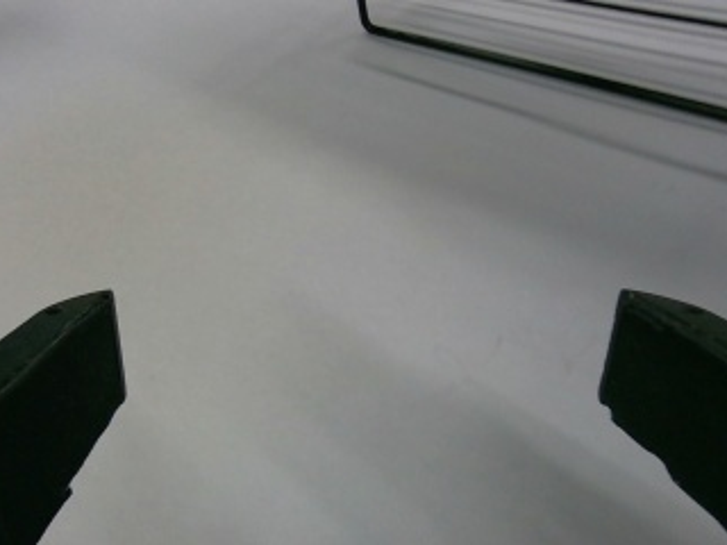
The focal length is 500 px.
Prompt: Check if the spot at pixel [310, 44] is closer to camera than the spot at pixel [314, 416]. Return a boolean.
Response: False

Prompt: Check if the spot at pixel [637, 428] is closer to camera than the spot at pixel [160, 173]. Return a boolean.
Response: True

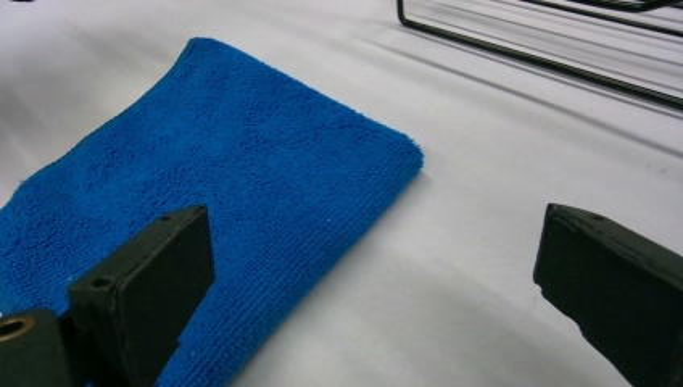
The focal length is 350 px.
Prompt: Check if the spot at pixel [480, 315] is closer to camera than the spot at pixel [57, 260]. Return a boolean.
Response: True

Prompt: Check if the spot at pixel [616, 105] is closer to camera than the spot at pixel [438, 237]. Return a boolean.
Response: False

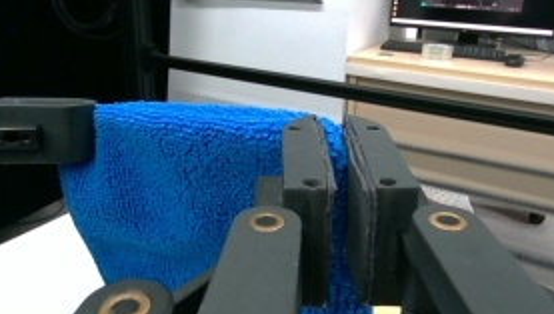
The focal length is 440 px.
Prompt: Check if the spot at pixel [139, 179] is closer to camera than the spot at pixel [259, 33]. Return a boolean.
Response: True

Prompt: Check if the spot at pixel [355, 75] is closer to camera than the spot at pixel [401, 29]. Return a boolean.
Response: True

